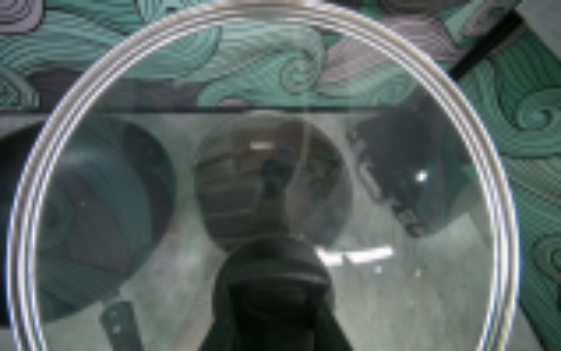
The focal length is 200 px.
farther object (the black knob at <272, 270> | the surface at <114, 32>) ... The surface at <114, 32>
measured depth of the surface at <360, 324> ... 387 mm
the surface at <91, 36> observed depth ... 376 mm
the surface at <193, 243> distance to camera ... 386 mm
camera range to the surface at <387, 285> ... 432 mm
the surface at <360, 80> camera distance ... 608 mm
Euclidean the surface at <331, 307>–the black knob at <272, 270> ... 34 mm
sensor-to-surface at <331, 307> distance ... 84 mm
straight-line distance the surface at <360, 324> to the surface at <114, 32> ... 706 mm
